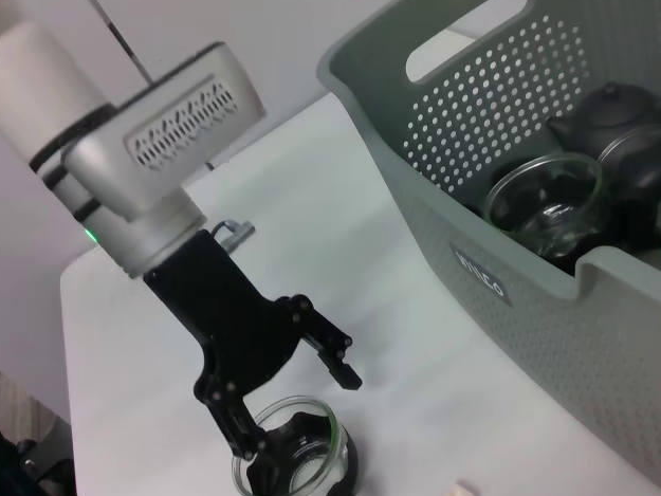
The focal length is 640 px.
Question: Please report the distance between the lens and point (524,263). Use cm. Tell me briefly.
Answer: About 27.7 cm.

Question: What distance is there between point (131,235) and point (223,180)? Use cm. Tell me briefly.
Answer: Somewhere around 48.3 cm.

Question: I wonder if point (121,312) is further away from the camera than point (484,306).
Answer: Yes.

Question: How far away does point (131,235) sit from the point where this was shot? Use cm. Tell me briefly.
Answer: I'd estimate 33.1 cm.

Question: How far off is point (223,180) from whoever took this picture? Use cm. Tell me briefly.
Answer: The camera is 80.7 cm from point (223,180).

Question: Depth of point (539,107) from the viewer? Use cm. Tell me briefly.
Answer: I'd say 53.7 cm.

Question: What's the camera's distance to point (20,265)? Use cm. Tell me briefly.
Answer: Its depth is about 81.6 cm.

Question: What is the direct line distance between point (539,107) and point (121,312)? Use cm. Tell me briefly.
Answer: That's roughly 46.8 cm.

